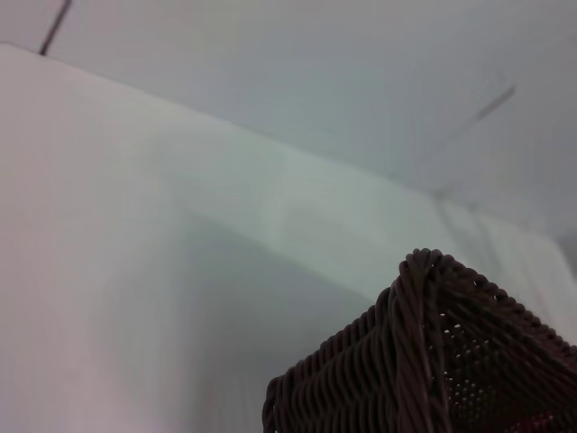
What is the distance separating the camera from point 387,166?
0.58 m

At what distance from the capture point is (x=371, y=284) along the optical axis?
1.566 feet

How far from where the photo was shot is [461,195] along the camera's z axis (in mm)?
660

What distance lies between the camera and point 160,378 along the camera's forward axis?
310mm

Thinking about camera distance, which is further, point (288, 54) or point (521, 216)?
point (521, 216)

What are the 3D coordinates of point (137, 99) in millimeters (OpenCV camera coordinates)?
(-111, -91, 423)

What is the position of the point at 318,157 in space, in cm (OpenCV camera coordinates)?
(3.6, -6.1, 54.3)

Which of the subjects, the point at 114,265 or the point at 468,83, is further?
the point at 468,83

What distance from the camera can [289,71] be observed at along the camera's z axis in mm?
449

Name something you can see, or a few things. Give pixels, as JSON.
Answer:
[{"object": "basket", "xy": [424, 362]}]

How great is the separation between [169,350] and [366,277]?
0.21 m

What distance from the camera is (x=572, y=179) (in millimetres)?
674

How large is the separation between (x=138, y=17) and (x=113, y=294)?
19.3 centimetres

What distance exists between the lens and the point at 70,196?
33.7 centimetres

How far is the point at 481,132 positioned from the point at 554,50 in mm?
104

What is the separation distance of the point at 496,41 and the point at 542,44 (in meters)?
0.05

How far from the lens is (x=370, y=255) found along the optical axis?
19.72 inches
